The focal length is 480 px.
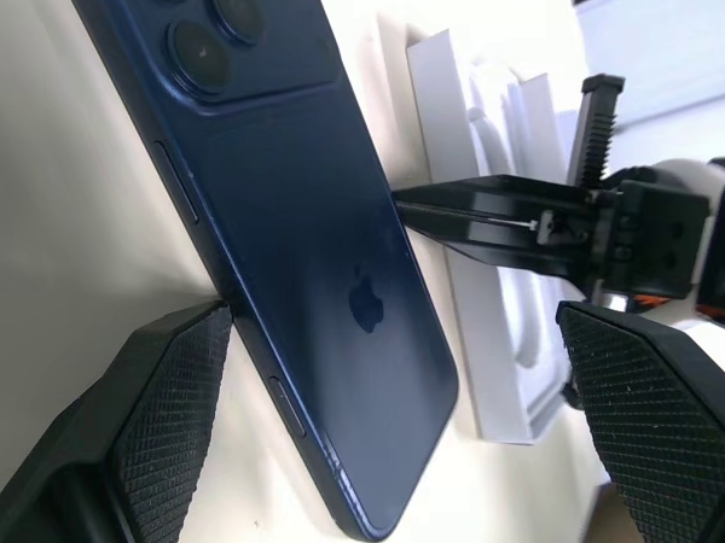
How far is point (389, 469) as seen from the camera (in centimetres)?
12.4

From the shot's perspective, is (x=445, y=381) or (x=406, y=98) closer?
(x=445, y=381)

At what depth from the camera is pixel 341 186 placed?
12.6 cm

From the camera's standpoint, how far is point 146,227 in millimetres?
97

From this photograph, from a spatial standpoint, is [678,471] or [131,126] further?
[131,126]

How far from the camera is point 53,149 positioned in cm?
8.5

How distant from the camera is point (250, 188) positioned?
10.0 centimetres

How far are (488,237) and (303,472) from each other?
0.102 meters

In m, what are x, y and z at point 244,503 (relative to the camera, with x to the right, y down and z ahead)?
(-0.027, 0.053, 0.106)

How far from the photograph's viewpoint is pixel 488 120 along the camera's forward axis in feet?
0.848

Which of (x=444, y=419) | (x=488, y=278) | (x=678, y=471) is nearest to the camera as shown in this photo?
(x=678, y=471)

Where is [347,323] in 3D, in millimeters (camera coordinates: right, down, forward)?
(-4, 13, 118)

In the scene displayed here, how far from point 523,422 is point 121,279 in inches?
7.18

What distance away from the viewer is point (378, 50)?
197mm

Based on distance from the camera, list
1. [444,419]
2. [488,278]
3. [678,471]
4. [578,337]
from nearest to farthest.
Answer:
[678,471]
[578,337]
[444,419]
[488,278]

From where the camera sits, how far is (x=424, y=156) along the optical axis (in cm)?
21.6

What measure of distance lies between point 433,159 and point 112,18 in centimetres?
15.3

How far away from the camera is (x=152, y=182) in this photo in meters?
0.100

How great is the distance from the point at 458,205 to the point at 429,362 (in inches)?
2.19

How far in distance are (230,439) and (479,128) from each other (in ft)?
0.658

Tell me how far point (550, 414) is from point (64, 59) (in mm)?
248

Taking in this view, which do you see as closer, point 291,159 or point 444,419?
point 291,159

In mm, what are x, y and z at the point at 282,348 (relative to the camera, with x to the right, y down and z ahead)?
(-17, 16, 100)
